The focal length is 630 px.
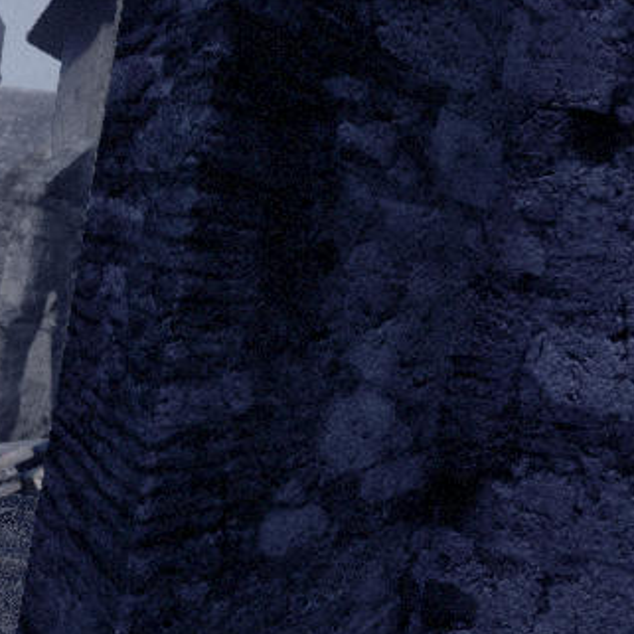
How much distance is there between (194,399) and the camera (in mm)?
1629

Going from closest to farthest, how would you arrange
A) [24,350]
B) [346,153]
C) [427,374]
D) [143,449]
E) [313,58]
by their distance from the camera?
[143,449] → [313,58] → [346,153] → [427,374] → [24,350]

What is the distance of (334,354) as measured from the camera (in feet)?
6.60

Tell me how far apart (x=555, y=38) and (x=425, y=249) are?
989mm

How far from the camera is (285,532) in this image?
6.51ft

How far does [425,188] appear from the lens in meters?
2.17

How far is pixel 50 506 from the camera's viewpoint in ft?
6.33

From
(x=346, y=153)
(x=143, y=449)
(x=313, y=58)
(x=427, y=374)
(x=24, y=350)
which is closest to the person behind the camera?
(x=143, y=449)

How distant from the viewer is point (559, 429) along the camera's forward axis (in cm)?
255

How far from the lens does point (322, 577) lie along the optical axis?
2.16m

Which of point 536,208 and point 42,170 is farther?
point 42,170

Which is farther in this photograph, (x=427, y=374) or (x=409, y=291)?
(x=427, y=374)

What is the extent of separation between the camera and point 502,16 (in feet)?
7.44

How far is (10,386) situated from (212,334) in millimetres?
8269

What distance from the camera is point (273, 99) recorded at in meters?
1.65

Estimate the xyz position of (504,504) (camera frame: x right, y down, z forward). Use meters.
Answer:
(0.70, 0.71, 2.59)

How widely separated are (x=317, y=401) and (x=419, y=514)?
0.83 m

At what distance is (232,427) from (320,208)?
0.68 meters

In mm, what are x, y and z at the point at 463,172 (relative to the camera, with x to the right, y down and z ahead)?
(503, -518, 2295)

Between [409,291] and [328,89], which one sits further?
[409,291]

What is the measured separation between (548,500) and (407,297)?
101cm

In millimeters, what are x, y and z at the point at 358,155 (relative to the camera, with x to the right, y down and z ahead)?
(116, -496, 1919)

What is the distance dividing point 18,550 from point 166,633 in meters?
5.83
